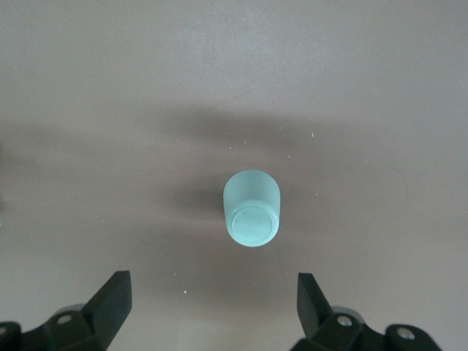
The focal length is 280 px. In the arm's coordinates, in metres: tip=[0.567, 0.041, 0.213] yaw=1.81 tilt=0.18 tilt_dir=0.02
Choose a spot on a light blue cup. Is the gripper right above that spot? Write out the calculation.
Light blue cup: at (251, 195)
Going straight down, the gripper lands at: (232, 175)
Offset right in the image ≈ 0.024 m
Offset up in the image ≈ -0.005 m
Image right, in the arm's axes = (cos(yaw), sin(yaw)) = (cos(1.81), sin(1.81)) = (-0.237, 0.972)
Image up, in the arm's axes = (-sin(yaw), cos(yaw)) = (-0.972, -0.237)
Move = offset right × image right + offset up × image up = 0.024 × (-0.237, 0.972) + (-0.005) × (-0.972, -0.237) = (-0.001, 0.025) m
Target = tip + move = (0.567, 0.041) + (-0.001, 0.025) = (0.566, 0.066) m
Length of the move = √((-0.001)² + 0.025²) = 0.025 m
Lined up (within 0.02 m)? 0.025 ≥ 0.02, so no
